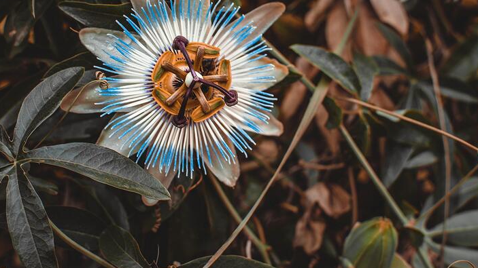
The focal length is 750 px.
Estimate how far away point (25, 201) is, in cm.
25.5
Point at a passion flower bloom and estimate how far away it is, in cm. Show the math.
Pixel: (183, 80)
Edge pixels: (85, 28), (279, 134)
Apparent size = sqrt((279 - 85)**2 + (134 - 28)**2) = 221 px
Real size ~ 7.9 cm
Depth = focal length * real size / apparent size = 750 * 7.9 / 221 = 26.8 cm
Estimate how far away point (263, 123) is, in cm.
27.8
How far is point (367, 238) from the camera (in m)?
0.302
